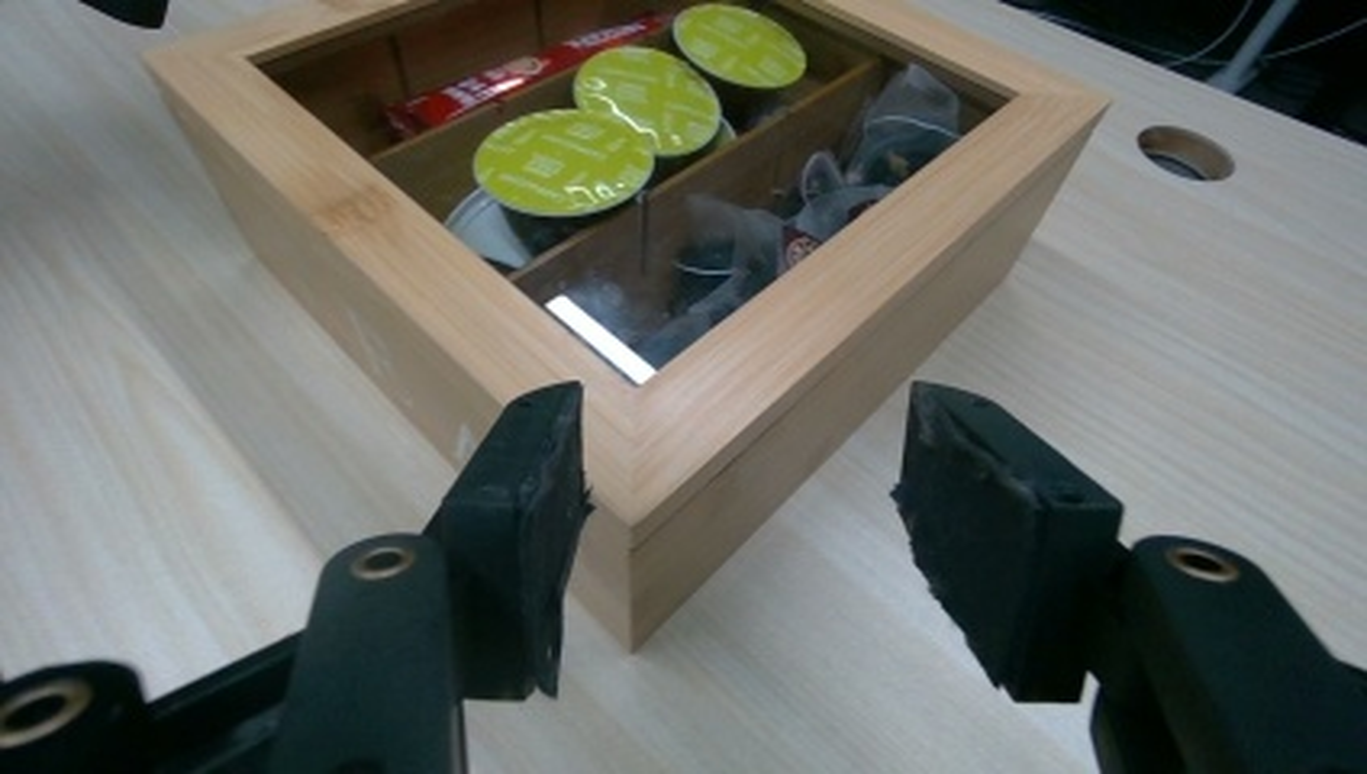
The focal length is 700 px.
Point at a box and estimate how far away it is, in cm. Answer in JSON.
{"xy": [710, 440], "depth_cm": 14.8}
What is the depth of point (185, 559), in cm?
21.3
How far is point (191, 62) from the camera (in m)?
0.222
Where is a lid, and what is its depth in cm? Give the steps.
Pixel: (562, 162)
Edge pixels: (475, 162), (652, 162)
Span in pixels = 652 - 475 = 177 px
Real span ≈ 5.3 cm
Distance = focal length · real span / span in pixels = 700 · 5.3 / 177 = 21.0 cm
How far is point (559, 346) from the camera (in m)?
0.160
